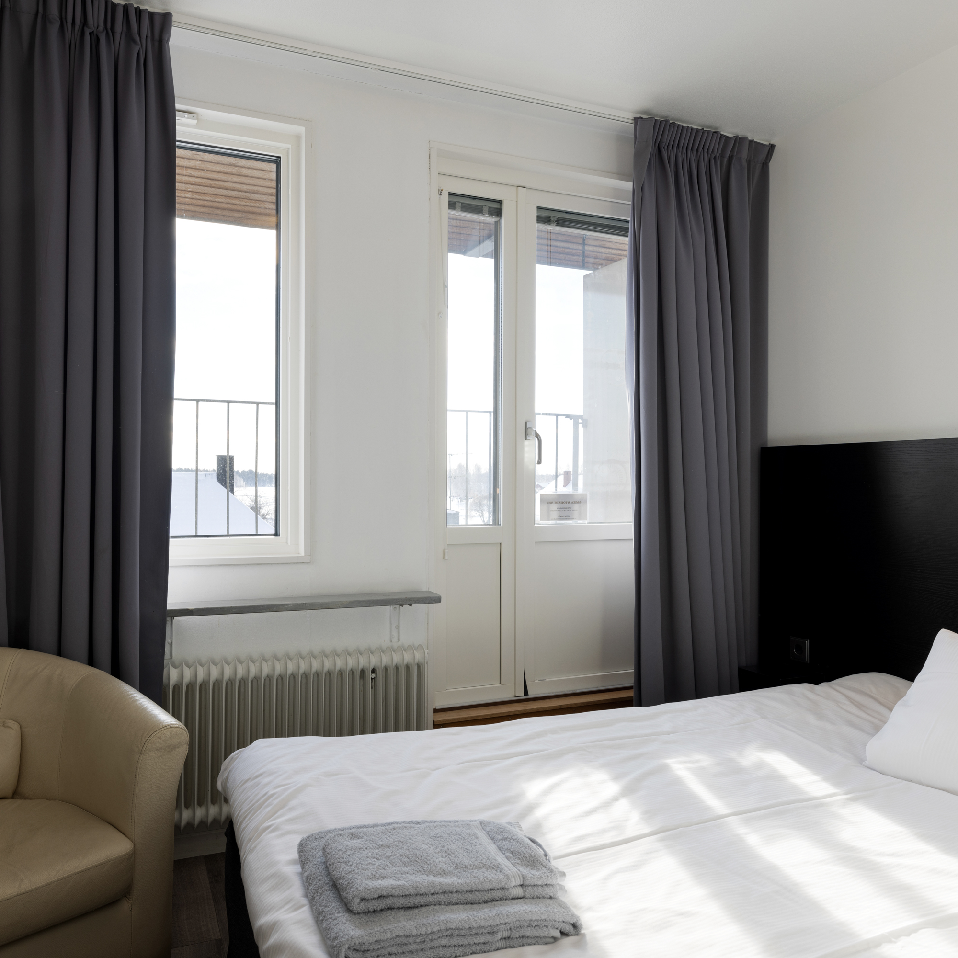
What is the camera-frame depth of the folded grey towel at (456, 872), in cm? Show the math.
Edge pixels: (328, 871), (546, 853)
Actual span across the line of sight ≈ 34.8 cm
Apparent span = √((546 − 328)² + (871 − 853)²) = 219 px
Focal length ≈ 780 px
Distance = focal length × actual span ÷ apparent span = 780 × 34.8 ÷ 219 = 123.9 cm
